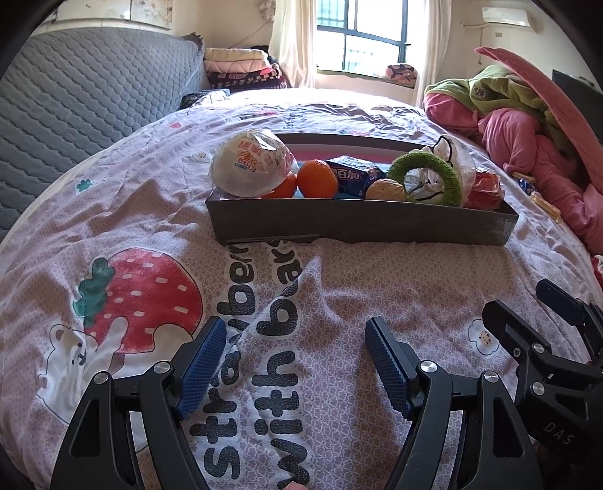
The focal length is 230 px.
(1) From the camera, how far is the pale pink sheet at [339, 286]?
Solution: 0.139 m
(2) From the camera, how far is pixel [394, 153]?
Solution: 0.329 m
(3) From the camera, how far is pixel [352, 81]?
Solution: 2.102 m
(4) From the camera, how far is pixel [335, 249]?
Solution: 0.164 m
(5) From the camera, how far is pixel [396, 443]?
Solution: 0.074 m
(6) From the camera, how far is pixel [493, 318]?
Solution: 0.097 m
